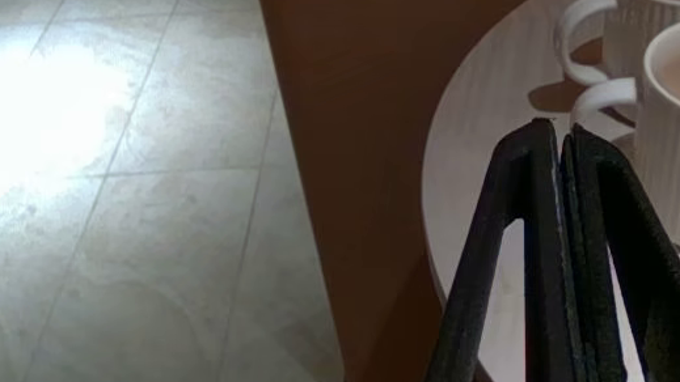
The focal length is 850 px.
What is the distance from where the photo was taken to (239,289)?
1388mm

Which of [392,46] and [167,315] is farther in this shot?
[167,315]

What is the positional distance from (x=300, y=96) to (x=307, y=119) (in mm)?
29

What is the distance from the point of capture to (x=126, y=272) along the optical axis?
4.735ft

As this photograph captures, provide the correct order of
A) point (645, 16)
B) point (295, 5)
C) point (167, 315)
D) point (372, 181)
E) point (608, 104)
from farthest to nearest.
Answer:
point (167, 315) → point (372, 181) → point (295, 5) → point (645, 16) → point (608, 104)

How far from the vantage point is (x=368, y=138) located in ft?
2.861

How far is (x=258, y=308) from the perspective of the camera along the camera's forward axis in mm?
1356

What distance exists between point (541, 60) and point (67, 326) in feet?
3.373

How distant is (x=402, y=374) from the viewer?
1.154m

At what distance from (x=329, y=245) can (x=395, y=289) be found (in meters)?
0.110

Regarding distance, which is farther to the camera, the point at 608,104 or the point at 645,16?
the point at 645,16

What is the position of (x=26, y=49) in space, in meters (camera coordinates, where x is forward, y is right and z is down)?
(1.972, -0.675, -0.311)

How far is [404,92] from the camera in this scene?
0.830 meters

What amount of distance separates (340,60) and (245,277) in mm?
667

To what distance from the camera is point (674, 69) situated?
0.436m

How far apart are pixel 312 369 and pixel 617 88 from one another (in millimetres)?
911

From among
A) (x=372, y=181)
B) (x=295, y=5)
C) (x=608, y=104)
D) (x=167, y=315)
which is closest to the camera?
(x=608, y=104)

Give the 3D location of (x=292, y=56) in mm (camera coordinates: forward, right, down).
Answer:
(809, -42, -126)

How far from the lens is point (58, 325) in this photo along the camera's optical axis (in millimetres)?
1387

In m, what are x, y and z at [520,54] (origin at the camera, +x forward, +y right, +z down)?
(0.576, 0.126, -0.095)

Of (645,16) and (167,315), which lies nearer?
(645,16)

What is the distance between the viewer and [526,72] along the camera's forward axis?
0.559 m

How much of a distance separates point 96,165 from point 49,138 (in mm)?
147
